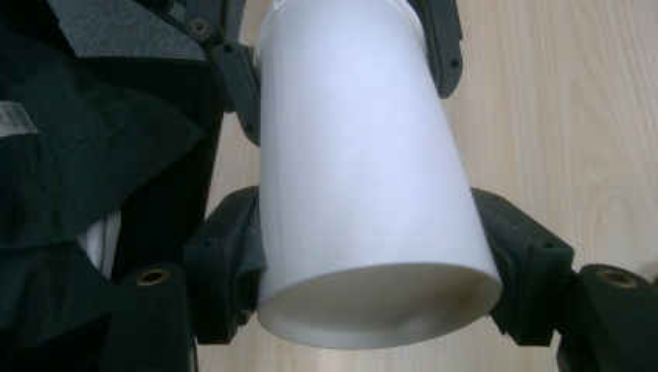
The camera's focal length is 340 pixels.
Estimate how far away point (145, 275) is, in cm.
6.8
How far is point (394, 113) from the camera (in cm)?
7.9
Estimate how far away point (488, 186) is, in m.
0.21
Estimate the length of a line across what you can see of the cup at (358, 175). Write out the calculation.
Actual size ≈ 5.0 cm
Endpoints: (261, 175), (464, 175)
Size in pixels = 464 - 261 = 203 px
